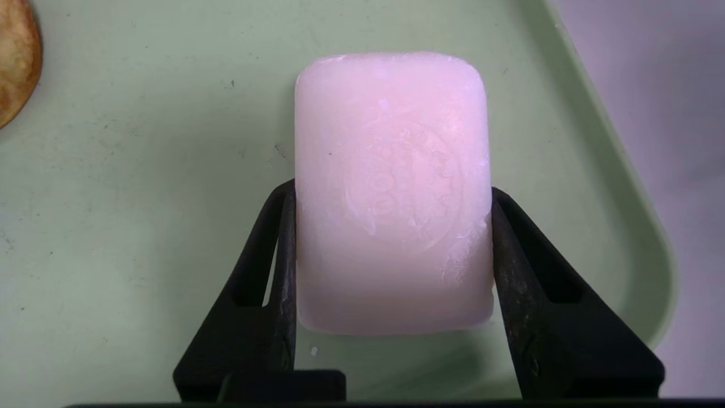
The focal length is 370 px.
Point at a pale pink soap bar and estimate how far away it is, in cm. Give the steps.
Pixel: (393, 169)
Edge pixels: (391, 53), (395, 333)
Size in pixels = √((395 - 391)² + (333 - 53)²) = 280 px
Actual size ≈ 9.0 cm
Distance from the camera = focal length × actual size / size in pixels = 370 × 9.0 / 280 = 11.9 cm
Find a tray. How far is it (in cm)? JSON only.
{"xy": [147, 143], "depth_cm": 14.1}
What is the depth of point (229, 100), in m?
0.142
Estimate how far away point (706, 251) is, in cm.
13.2
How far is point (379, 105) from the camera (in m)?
0.114
